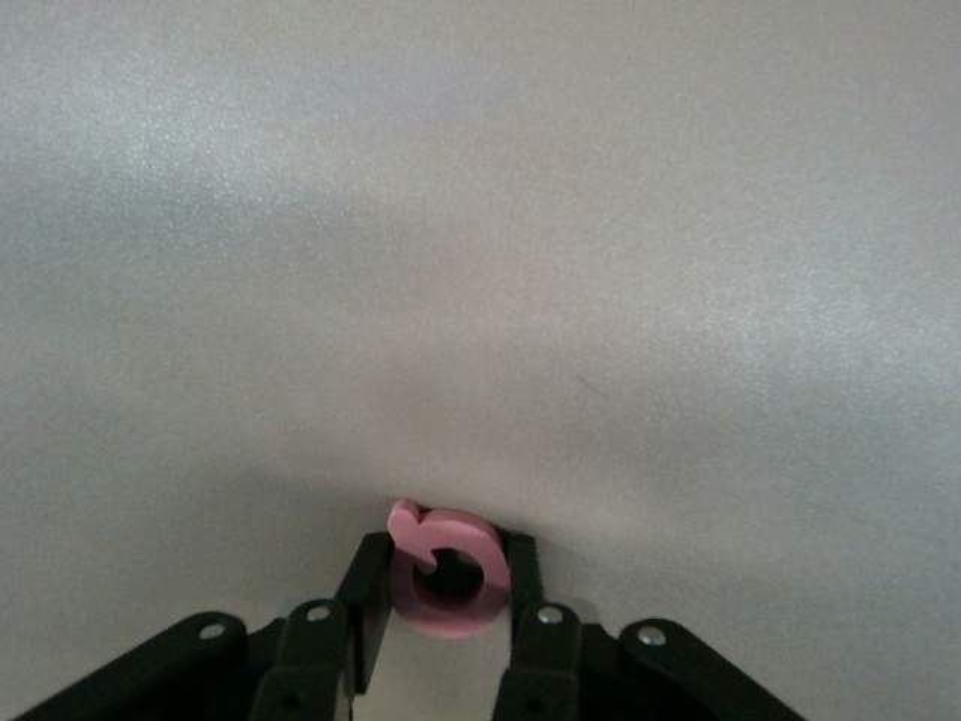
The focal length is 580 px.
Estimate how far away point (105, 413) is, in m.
0.15
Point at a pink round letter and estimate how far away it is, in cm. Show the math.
Position in the image: (452, 616)
Opposite edges: (448, 509), (448, 637)
Span in the image = 637 − 509 = 128 px
Physical span ≈ 3.3 cm
Depth = focal length × physical span ÷ span in the image = 580 × 3.3 ÷ 128 = 15.0 cm
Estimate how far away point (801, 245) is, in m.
0.14
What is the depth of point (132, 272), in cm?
14.5
